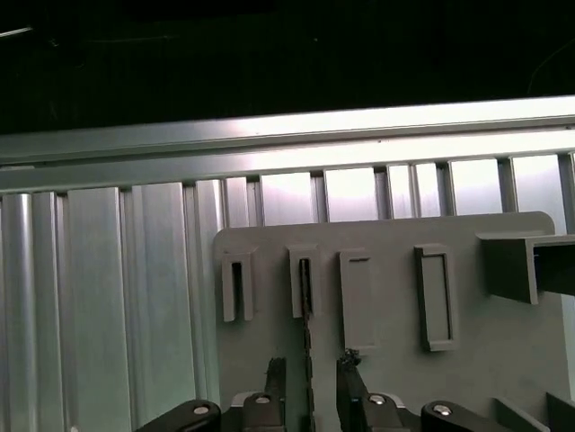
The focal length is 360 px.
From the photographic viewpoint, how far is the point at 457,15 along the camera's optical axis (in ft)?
3.390

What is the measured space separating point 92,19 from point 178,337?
3.707 ft

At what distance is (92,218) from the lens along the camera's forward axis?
21.6cm

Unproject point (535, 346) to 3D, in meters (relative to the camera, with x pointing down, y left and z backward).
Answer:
(0.075, -0.150, -0.211)

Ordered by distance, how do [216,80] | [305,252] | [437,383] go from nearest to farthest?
[305,252] → [437,383] → [216,80]

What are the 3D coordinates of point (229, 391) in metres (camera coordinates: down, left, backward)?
(0.100, 0.033, -0.208)

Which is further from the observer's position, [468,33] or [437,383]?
[468,33]

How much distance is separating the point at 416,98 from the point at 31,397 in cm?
106.4

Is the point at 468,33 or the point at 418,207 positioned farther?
the point at 468,33

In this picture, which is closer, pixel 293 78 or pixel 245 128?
pixel 245 128

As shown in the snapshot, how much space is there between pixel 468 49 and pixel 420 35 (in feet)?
0.475

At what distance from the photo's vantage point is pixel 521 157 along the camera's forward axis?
0.224 metres

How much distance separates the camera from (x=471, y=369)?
0.210m

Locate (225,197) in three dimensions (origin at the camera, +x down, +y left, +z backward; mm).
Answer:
(-14, 38, -219)

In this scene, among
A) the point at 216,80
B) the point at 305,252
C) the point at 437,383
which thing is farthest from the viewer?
the point at 216,80

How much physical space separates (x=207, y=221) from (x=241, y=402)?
0.121 meters

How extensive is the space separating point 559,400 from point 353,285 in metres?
0.134

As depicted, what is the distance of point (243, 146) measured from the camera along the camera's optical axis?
222 millimetres

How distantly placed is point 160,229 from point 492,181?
20.9 centimetres

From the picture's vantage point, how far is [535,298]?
6.88 inches

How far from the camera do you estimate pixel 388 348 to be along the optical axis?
210mm

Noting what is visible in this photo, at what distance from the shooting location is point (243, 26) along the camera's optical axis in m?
1.004

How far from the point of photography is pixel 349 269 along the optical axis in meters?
0.202
